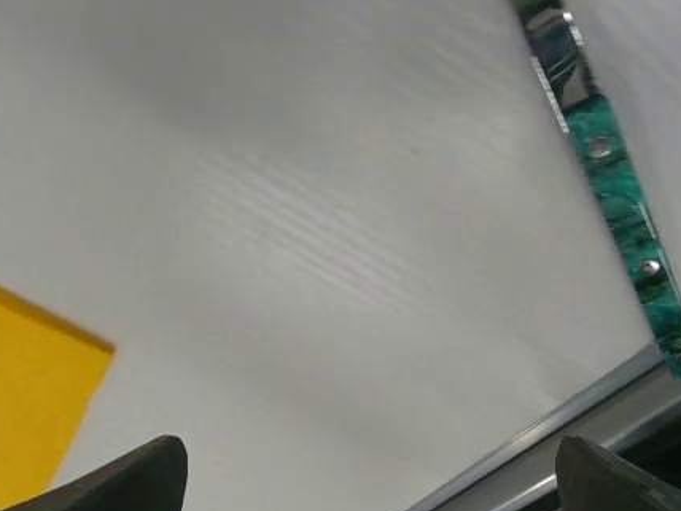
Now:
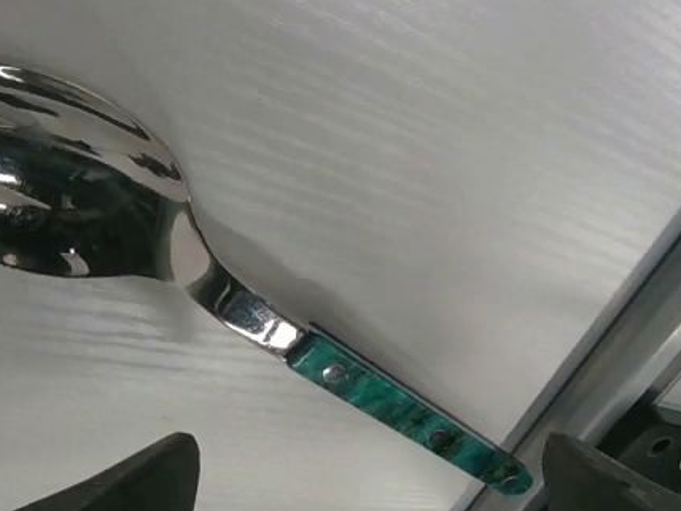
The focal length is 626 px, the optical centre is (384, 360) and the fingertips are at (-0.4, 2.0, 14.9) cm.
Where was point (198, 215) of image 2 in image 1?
out of view
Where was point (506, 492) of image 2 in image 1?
[673, 371]
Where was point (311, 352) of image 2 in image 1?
[590, 113]
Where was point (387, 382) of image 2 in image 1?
[634, 183]
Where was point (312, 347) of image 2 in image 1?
[593, 109]
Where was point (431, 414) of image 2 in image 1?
[652, 240]
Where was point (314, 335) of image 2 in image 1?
[600, 96]
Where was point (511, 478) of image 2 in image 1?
out of view
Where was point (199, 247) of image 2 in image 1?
out of view
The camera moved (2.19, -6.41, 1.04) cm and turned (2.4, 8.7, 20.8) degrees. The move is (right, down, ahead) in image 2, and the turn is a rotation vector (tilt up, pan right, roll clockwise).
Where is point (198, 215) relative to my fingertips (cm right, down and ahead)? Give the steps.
Same point in image 1: out of view, so can't triangulate
Estimated depth ≈ 13.6 cm
Right of the camera = (x − centre x) × depth ÷ focal length = (198 − 384) × 13.6 ÷ 626 = -4.0 cm
Down from the camera = (y − centre y) × depth ÷ focal length = (215 − 360) × 13.6 ÷ 626 = -3.2 cm
From the fingertips = (right, down, depth) − fingertips = (-4.0, -3.2, 13.6) − (-0.4, 2.0, 14.9) = (-3.6, -5.2, -1.3) cm
If I closed now, would that point be between the fingertips? no
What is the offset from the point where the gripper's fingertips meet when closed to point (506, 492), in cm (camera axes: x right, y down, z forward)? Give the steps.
Same point in image 1: (673, 371)
Lens distortion: small
Corrected for the turn = (673, 371) rotated by (-2.4, -8.7, -20.8) degrees = (557, 314)
Parallax in y = 314 − 492 = -178 px
Pixels from centre = 314 − 360 = -46 px
Depth = (focal length × move down − pixels from centre × move ahead) ÷ parallax = (626 × (-6.41) − (-46) × 1.04) ÷ (-178) = (-4012.66 − (-47.84)) ÷ (-178) = -3964.82 ÷ (-178) = 22.3 cm
Right of the camera = (x − centre x) × depth ÷ focal length = (506 − 384) × 22.3 ÷ 626 = 4.3 cm
Down from the camera = (y − centre y) × depth ÷ focal length = (492 − 360) × 22.3 ÷ 626 = 4.7 cm
From the fingertips = (right, down, depth) − fingertips = (4.3, 4.7, 22.3) − (-0.4, 2.0, 14.9) = (4.7, 2.7, 7.4) cm
If I closed now, would that point be between the fingertips? no
